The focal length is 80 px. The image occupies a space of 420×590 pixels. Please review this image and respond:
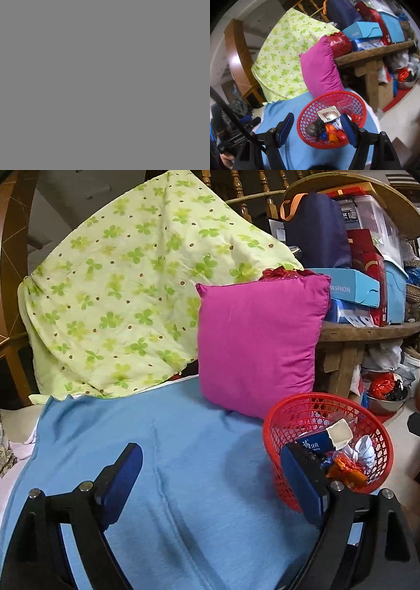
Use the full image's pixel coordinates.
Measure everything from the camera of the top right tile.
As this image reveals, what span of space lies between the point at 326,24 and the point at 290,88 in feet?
2.952

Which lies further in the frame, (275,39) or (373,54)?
(275,39)

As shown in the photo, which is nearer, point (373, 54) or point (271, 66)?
point (373, 54)

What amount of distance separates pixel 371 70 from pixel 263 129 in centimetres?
100.8

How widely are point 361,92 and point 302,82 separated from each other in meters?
0.737

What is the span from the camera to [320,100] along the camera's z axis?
361 millimetres

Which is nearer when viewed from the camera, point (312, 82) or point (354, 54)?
point (354, 54)

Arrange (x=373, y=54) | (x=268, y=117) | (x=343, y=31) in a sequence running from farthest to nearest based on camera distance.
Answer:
(x=268, y=117) → (x=343, y=31) → (x=373, y=54)

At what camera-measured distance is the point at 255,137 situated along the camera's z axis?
0.197ft

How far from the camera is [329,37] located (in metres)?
0.396

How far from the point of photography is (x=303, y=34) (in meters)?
0.654

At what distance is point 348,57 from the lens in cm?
36.6

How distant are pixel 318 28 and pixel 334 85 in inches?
22.87

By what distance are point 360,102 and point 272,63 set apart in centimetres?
128.9

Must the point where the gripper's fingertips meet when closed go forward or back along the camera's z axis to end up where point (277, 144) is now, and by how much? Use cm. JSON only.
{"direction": "back", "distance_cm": 6.5}

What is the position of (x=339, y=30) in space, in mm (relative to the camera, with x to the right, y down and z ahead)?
(198, -527, 511)

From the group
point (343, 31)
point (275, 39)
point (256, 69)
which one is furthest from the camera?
point (256, 69)

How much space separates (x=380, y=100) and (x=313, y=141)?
2.428 feet

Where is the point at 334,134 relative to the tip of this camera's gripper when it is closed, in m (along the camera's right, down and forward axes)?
(0.050, 0.082, 0.071)

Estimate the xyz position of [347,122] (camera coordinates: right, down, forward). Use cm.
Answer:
(4.1, 4.1, 9.6)

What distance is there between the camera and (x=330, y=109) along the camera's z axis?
0.813ft

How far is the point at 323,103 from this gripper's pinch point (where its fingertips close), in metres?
0.240

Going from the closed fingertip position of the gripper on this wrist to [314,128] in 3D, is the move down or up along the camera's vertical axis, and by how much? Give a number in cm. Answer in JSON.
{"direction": "down", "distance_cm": 8.6}

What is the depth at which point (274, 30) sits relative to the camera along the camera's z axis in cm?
90.1

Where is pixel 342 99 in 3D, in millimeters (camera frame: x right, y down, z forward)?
(112, 33, 335)

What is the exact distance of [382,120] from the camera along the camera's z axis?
1.959ft

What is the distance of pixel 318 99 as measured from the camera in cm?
35.8
